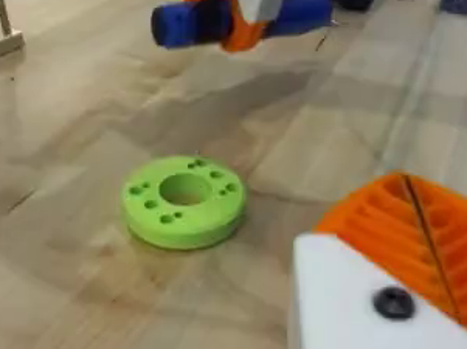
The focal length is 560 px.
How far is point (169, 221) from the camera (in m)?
0.39
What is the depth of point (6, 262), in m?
0.37
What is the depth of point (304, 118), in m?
0.54
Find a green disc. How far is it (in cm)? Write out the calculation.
Location: (183, 193)
Edges: (123, 203), (244, 203)
Size in pixels = 244 - 123 = 121 px
Physical size ≈ 8.5 cm
Depth = focal length × physical size / size in pixels = 560 × 8.5 / 121 = 39.3 cm
